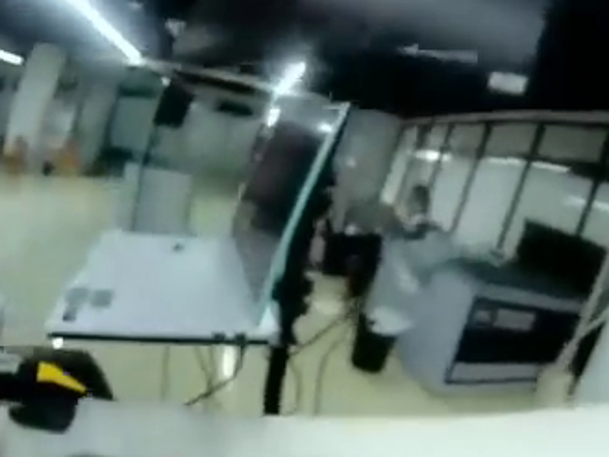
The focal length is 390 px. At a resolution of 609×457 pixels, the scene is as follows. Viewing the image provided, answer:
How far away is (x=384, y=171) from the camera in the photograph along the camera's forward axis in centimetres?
591.1

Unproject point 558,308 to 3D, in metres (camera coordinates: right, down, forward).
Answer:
(1.566, 0.470, 2.044)

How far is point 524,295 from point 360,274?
5.006 ft

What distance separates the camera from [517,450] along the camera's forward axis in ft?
1.46

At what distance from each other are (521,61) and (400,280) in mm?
2296

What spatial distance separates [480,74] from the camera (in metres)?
0.32

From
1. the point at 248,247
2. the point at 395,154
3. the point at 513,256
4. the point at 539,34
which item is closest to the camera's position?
the point at 539,34

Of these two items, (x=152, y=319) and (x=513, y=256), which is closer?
(x=152, y=319)

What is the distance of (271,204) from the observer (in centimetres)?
50.1

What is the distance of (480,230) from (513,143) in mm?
1212

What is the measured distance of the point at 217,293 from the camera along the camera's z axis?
1.605ft

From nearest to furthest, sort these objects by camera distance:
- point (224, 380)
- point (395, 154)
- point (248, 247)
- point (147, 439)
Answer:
point (147, 439) → point (248, 247) → point (224, 380) → point (395, 154)

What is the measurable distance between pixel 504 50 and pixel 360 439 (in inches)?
18.63

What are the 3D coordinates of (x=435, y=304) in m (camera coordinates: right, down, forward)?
(0.757, 0.438, 2.152)

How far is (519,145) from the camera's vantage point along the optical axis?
4238 mm

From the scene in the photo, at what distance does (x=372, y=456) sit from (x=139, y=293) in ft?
1.14

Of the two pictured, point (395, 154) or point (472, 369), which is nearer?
point (472, 369)

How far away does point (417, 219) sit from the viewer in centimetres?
306.0

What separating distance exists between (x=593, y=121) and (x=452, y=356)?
10.151 ft

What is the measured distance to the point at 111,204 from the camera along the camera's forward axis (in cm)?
356.2

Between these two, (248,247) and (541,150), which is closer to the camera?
(248,247)

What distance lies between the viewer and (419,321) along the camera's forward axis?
7.412 ft

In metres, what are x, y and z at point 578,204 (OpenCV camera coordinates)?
(2.659, -0.345, 3.228)
